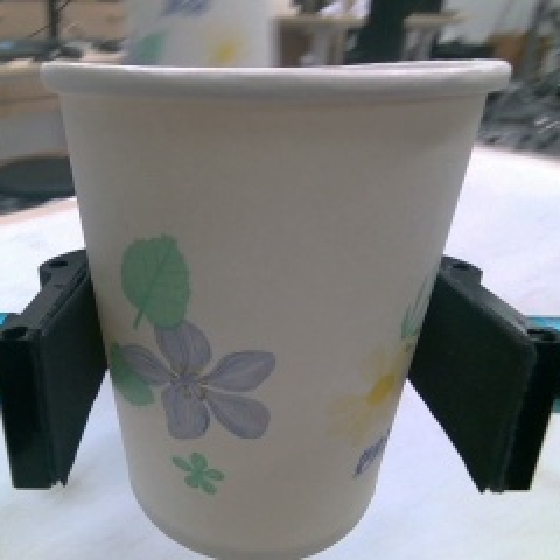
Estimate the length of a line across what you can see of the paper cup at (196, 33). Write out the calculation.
True size ≈ 5.3 cm
Edge pixels: (127, 33), (271, 33)
Size in the image = 271 - 127 = 144 px
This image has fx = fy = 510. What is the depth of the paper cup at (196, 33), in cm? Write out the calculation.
Depth = focal length * true size / size in the image = 510 * 5.3 / 144 = 18.8 cm
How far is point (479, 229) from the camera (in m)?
0.41
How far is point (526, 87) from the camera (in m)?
3.84
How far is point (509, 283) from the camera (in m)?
0.33
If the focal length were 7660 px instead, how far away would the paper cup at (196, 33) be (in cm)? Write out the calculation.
Depth = focal length * true size / size in the image = 7660 * 5.3 / 144 = 281.9 cm
